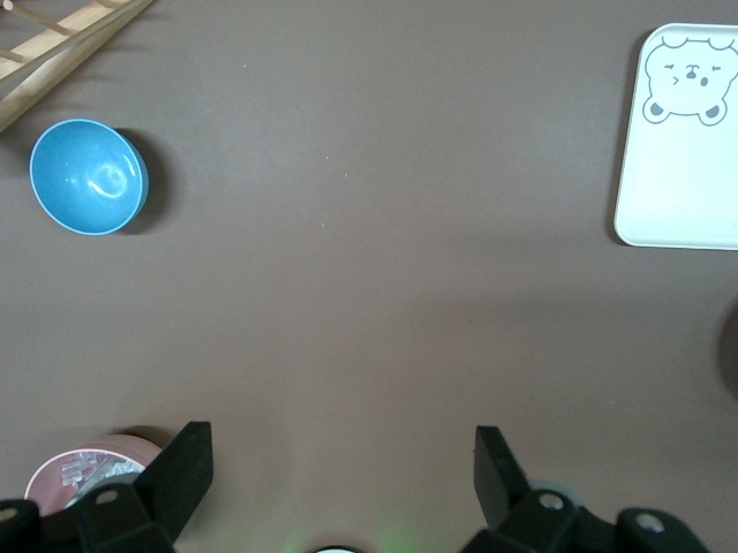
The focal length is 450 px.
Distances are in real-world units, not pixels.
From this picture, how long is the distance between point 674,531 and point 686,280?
0.625 m

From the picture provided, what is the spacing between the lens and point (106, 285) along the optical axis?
1.986ft

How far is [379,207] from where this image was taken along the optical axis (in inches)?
22.90

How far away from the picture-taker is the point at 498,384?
63.1 cm

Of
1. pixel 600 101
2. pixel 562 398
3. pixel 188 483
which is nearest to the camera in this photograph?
pixel 188 483

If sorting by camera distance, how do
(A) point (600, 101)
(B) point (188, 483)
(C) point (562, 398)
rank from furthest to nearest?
(C) point (562, 398)
(A) point (600, 101)
(B) point (188, 483)

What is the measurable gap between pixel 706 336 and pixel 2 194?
96.9 centimetres

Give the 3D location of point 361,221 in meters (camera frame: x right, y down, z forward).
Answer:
(-0.015, -0.078, 0.585)

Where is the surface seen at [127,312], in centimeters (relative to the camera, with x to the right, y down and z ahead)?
(-33.8, 4.3, 61.3)

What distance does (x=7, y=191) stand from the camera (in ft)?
1.905

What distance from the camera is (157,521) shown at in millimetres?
112

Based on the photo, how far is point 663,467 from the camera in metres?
0.658

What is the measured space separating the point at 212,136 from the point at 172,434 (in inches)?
16.85

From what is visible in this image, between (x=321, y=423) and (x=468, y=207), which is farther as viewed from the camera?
(x=321, y=423)

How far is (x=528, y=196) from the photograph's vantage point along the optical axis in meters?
0.578

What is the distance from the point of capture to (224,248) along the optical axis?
0.594 m

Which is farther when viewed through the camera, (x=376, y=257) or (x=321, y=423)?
(x=321, y=423)

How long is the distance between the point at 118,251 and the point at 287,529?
1.572 feet

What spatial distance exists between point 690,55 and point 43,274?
878mm

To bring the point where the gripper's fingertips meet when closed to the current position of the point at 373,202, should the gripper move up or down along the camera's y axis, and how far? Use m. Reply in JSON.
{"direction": "up", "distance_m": 0.165}

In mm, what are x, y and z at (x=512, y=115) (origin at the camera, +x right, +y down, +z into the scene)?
(175, -208, 557)

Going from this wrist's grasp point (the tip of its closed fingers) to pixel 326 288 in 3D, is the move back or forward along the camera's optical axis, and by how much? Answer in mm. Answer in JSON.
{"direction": "forward", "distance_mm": 440}

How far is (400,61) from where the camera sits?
544 millimetres

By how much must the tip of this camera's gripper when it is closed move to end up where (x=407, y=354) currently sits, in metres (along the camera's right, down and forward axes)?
(0.059, 0.039, 0.459)

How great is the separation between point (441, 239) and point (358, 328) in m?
0.166

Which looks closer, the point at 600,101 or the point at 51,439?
the point at 600,101

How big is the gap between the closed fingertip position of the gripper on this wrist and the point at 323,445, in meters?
0.523
